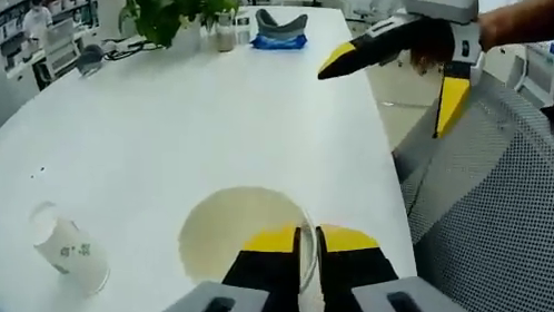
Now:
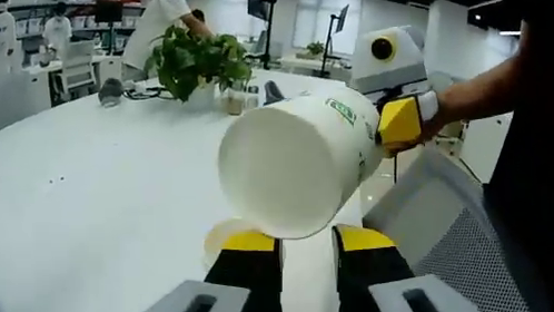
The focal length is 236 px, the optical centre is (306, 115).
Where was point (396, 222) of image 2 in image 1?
[435, 155]
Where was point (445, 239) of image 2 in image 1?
[499, 175]
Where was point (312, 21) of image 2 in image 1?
out of view
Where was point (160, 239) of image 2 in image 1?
[150, 215]
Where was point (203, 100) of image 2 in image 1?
[188, 43]
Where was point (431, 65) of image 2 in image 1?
out of view
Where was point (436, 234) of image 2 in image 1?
[488, 170]
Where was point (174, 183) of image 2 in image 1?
[161, 139]
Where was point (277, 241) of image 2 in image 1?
on the gripper
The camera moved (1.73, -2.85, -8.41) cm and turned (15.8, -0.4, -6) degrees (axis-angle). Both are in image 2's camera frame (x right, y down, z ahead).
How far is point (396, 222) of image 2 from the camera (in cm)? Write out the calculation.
Match in image 1: (435, 155)
Lens distortion: too large to triangulate
Estimated depth: about 33.2 cm
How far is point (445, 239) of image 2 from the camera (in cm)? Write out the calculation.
Match in image 1: (499, 175)
Lens distortion: too large to triangulate
Estimated depth: about 24.2 cm
